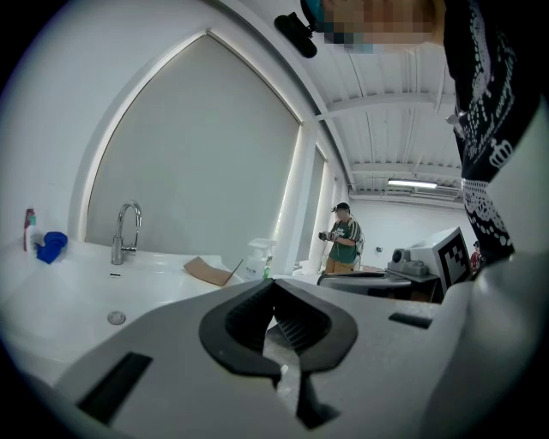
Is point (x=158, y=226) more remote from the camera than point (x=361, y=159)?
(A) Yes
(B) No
B
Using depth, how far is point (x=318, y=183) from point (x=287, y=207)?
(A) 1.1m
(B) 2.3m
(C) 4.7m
A
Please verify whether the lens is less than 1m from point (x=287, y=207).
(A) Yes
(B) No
B
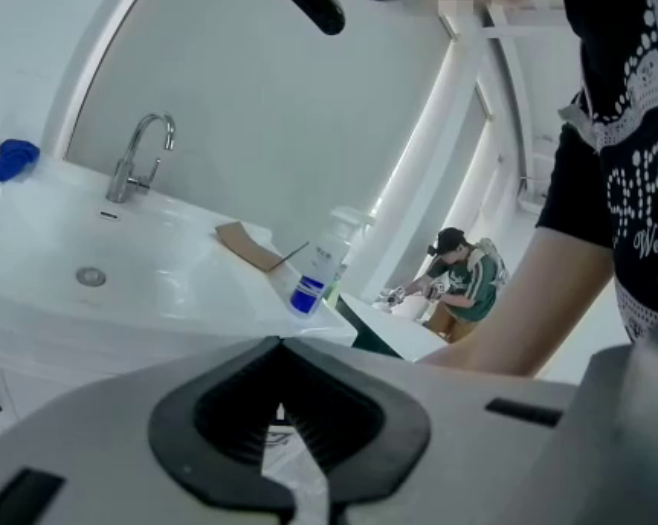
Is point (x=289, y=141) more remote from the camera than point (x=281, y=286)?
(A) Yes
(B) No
A
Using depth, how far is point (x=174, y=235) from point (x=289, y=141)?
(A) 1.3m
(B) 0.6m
B
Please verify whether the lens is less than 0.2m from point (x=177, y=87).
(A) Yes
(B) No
B
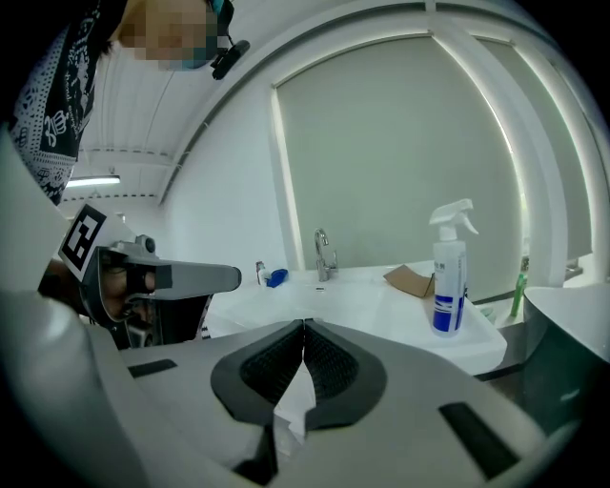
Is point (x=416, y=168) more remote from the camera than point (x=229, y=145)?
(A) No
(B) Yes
A
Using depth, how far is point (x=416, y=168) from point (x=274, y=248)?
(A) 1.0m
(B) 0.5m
A
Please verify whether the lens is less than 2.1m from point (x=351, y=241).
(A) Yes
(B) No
A
